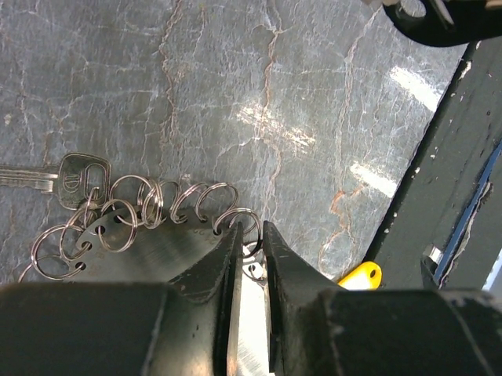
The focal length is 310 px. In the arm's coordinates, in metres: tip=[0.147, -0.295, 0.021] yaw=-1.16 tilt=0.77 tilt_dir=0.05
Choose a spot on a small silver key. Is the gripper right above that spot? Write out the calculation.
Small silver key: pixel (67, 180)
Where the gripper would land: (244, 221)
Gap right in the image ≈ -0.079 m
Gap up in the image ≈ 0.026 m
Image right, in the arm's axes = (cos(yaw), sin(yaw)) = (cos(-1.16), sin(-1.16)) = (0.399, -0.917)
Image up, in the arm's axes = (-sin(yaw), cos(yaw)) = (0.917, 0.399)
Move = gap right × image right + gap up × image up = -0.079 × (0.399, -0.917) + 0.026 × (0.917, 0.399) = (-0.008, 0.083) m
New position = tip + move = (0.147, -0.295) + (-0.008, 0.083) = (0.139, -0.212) m
Distance to move = √((-0.008)² + 0.083²) = 0.083 m
Lined up (within 0.02 m)? 0.083 ≥ 0.02, so no
